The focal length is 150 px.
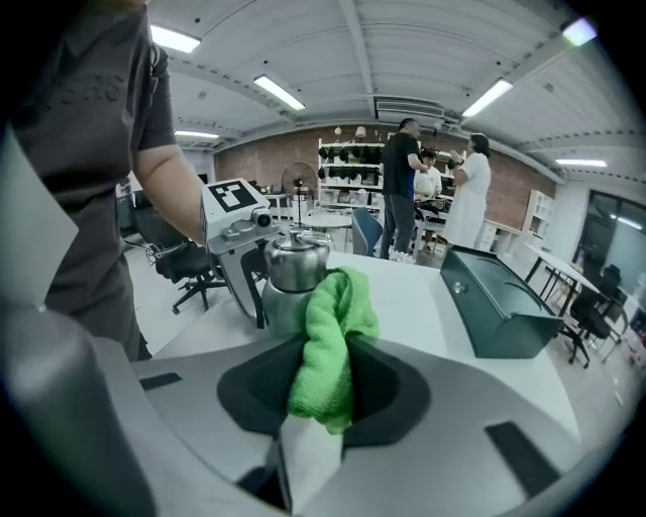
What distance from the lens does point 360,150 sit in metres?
2.67

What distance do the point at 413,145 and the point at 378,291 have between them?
1447 millimetres

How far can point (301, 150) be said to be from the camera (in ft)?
11.78

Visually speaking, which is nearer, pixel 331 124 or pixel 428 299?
pixel 428 299

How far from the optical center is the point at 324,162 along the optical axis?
3082 millimetres

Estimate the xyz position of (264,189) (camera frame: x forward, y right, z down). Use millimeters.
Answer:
(4258, -1891, -2146)

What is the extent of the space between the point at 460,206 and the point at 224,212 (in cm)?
166.7

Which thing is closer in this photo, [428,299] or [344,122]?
[428,299]

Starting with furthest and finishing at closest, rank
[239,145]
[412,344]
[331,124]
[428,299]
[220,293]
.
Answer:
1. [239,145]
2. [331,124]
3. [220,293]
4. [428,299]
5. [412,344]

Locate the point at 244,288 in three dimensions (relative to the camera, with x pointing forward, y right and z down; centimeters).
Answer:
(14.3, -8.3, 2.9)

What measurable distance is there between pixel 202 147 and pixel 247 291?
653.9 centimetres

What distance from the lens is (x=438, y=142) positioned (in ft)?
8.10

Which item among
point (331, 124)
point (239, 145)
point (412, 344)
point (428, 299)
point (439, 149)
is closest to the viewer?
point (412, 344)

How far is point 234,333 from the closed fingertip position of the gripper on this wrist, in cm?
17.4

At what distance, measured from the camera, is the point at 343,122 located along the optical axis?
2939mm

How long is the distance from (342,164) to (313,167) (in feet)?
3.76

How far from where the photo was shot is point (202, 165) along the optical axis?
403.0cm

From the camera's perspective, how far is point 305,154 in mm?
3614

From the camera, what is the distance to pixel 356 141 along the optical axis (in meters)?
2.78

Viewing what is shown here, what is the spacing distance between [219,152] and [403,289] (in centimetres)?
697.3

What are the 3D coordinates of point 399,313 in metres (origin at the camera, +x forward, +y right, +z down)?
(0.227, 0.117, 0.088)

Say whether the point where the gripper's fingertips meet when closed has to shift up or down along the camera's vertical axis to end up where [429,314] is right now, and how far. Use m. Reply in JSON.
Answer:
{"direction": "down", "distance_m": 0.038}

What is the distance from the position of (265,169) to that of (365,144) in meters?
3.07

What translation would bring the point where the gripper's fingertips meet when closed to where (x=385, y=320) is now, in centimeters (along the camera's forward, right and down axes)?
(11.0, 9.6, 4.1)

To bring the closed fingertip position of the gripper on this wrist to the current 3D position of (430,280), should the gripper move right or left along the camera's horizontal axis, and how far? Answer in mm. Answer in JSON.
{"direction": "right", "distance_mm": 245}

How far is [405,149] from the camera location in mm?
1090
